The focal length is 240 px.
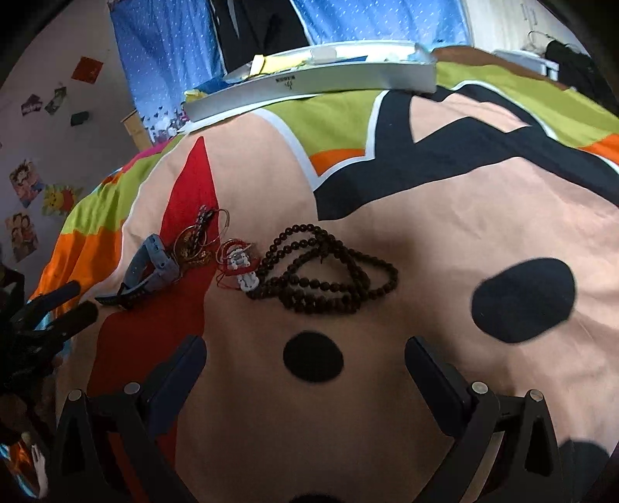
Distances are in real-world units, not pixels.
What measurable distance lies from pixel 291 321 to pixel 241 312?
0.133 feet

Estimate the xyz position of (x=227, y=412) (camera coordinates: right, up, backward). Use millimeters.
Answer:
(-38, -71, -98)

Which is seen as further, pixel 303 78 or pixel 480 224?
pixel 303 78

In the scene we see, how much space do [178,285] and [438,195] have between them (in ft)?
0.762

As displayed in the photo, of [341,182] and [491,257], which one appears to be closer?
[491,257]

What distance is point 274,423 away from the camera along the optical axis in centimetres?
8.8

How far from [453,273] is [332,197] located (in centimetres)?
10.9

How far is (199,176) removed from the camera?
0.247 meters

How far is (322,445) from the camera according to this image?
0.260 ft

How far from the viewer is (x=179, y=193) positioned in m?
0.247

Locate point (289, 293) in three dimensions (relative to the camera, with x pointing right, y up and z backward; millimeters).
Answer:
(-9, -13, -131)

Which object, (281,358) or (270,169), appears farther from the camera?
(270,169)

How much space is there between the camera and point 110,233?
296 millimetres

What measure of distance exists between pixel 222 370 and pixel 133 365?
0.084 m

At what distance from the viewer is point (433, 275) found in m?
0.138

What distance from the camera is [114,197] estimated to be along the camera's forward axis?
0.370 meters

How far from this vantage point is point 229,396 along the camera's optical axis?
10.3 centimetres

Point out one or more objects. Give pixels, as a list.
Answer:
- bead necklace (329,271)
- red bracelet (240,265)
